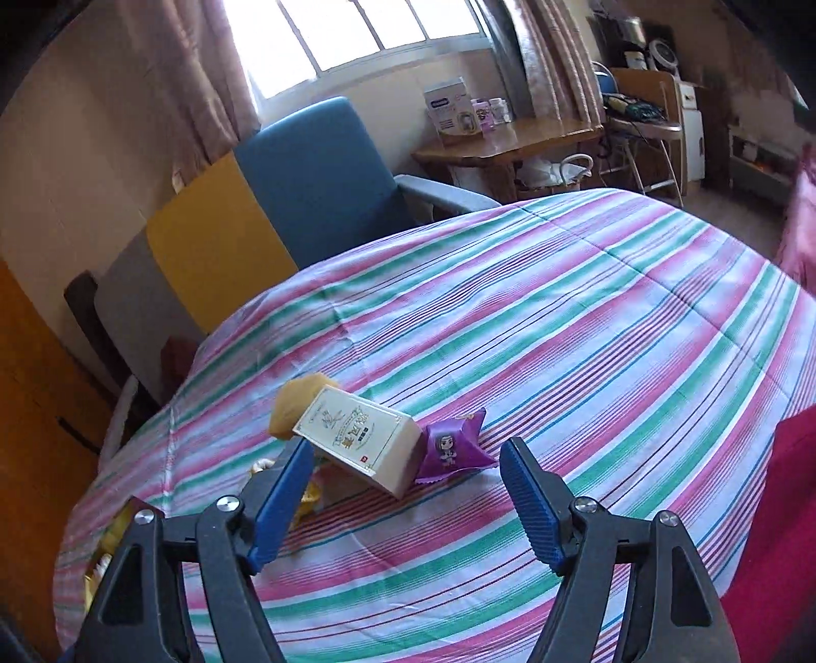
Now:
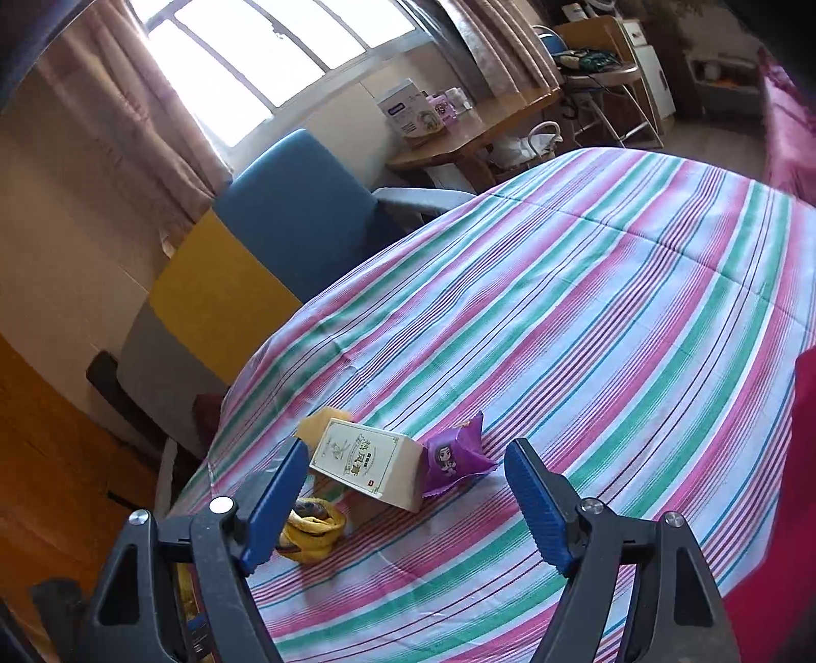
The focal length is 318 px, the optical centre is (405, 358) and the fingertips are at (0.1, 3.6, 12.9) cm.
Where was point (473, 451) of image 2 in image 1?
[475, 445]
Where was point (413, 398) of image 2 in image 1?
[411, 382]
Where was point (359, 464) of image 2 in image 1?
[352, 437]
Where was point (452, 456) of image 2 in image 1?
[454, 446]
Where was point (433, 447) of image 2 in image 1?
[434, 433]
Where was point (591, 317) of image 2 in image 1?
[601, 343]
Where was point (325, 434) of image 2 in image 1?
[316, 400]
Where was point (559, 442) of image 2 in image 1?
[556, 452]
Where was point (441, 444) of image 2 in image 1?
[443, 432]
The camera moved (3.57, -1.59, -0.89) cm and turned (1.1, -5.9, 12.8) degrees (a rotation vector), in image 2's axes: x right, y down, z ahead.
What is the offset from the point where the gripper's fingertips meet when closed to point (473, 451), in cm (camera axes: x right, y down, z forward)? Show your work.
Match in image 1: (475, 445)
Lens distortion: small
With the camera's turn undone = (475, 445) rotated by (-1.1, 5.9, -12.8) degrees = (530, 432)
Shift in x = 530 - 473 = 57 px
Pixels from centre = 530 - 405 = 125 px
Depth = (focal length * move right - pixels from centre * move ahead) / shift = (318 * 3.57 - 125 * (-0.89)) / 57 = (1135.26 - (-111.25)) / 57 = 1246.51 / 57 = 21.9 cm
Right of the camera ≈ 4.9 cm
Down from the camera ≈ 6.7 cm
From the fingertips = (right, down, depth) - fingertips = (4.9, 6.7, 21.9) - (0.1, 3.6, 12.9) = (4.8, 3.1, 9.0) cm
Between the fingers? no
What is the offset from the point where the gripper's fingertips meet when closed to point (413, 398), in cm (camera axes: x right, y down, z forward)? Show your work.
Match in image 1: (411, 382)
Lens distortion: small
With the camera's turn undone = (411, 382) rotated by (-1.1, 5.9, -12.8) degrees = (450, 383)
Shift in x = 450 - 413 = 37 px
Pixels from centre = 450 - 405 = 45 px
Depth = (focal length * move right - pixels from centre * move ahead) / shift = (318 * 3.57 - 45 * (-0.89)) / 37 = (1135.26 - (-40.05)) / 37 = 1175.31 / 37 = 31.8 cm
Right of the camera = (x - centre x) * depth / focal length = (413 - 405) * 31.8 / 318 = 0.8 cm
Down from the camera = (y - centre y) * depth / focal length = (398 - 358) * 31.8 / 318 = 4.0 cm
From the fingertips = (right, down, depth) - fingertips = (0.8, 4.0, 31.8) - (0.1, 3.6, 12.9) = (0.7, 0.4, 18.9) cm
Between the fingers? no
